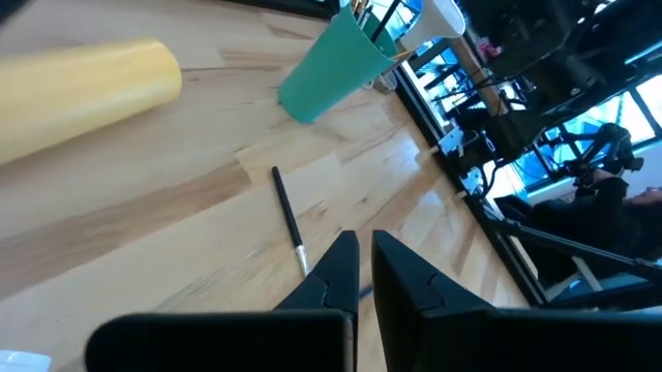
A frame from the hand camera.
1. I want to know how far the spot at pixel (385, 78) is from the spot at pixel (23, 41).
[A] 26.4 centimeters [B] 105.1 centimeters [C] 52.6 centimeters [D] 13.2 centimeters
C
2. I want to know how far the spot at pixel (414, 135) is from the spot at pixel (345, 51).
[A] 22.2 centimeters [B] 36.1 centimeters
B
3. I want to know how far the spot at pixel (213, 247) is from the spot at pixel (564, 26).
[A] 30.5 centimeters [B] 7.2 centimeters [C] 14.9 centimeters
A
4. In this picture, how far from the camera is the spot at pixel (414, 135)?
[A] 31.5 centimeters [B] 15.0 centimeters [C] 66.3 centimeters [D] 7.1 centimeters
C
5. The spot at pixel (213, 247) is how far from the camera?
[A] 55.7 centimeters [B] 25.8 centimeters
B
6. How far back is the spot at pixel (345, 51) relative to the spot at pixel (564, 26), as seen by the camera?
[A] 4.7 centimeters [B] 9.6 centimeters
B
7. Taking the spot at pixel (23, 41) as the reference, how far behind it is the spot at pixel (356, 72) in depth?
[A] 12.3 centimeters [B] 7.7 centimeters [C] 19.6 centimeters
A
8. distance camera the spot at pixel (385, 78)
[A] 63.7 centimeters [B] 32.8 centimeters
A
